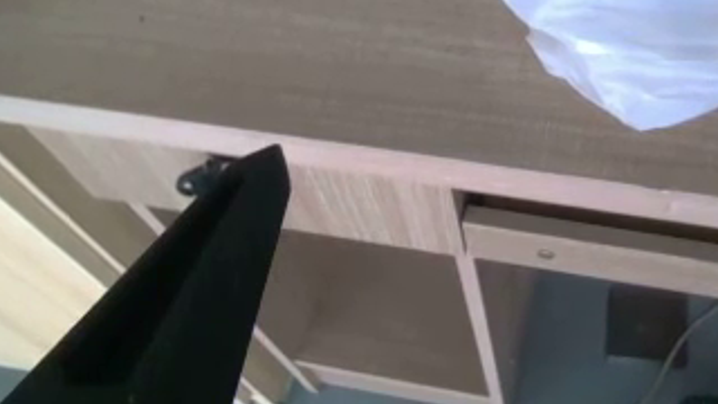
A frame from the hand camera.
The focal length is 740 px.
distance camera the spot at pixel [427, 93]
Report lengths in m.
I'd say 0.383 meters.
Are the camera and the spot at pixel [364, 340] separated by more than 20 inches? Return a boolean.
True
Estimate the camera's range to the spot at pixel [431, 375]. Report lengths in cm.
Somewhere near 87.4 centimeters.
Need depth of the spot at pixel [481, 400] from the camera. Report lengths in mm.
I'd say 867 millimeters.
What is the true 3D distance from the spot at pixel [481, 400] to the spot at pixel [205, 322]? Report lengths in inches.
~32.1 inches
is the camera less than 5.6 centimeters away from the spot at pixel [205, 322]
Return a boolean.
False
